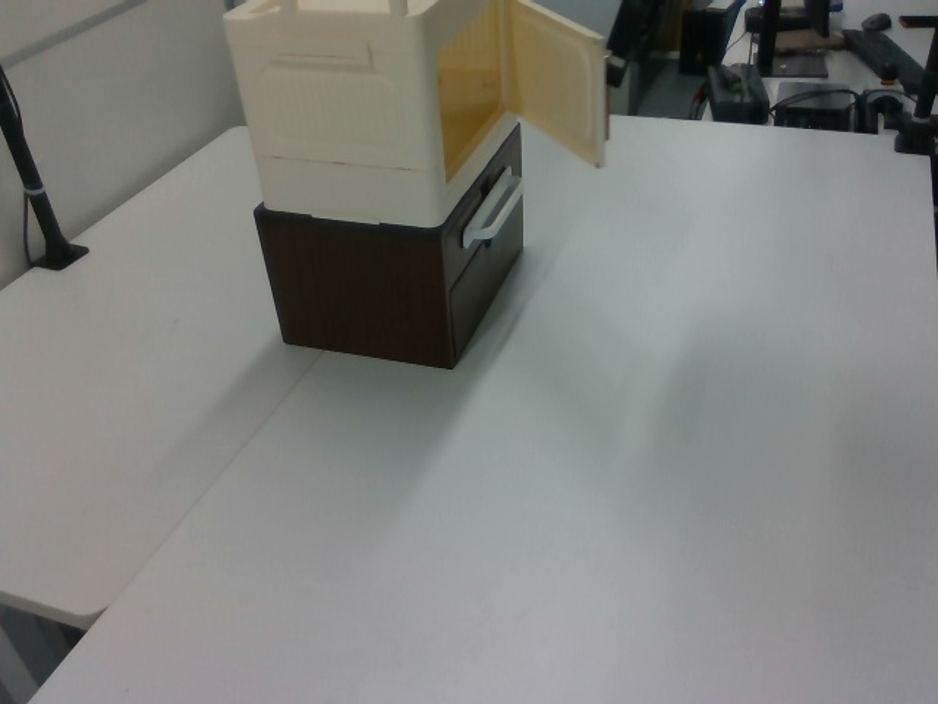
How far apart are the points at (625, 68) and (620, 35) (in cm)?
3.6
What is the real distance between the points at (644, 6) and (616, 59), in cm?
6.9
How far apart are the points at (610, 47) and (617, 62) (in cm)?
3.2
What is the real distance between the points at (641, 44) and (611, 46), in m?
0.120
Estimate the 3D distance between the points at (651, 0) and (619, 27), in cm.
4.6
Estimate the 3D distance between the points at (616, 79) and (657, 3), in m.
0.090
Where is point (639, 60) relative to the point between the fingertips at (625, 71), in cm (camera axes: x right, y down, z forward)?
2.3, -2.2, 2.9
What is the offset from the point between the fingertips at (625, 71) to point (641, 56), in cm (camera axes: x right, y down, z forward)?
2.4, -2.6, 2.6
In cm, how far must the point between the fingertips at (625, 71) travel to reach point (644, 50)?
4.6
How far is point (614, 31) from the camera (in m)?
0.970
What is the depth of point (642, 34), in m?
0.989
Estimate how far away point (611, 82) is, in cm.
102.7
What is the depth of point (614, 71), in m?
1.011
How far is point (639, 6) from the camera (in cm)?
94.8
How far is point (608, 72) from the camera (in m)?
1.015
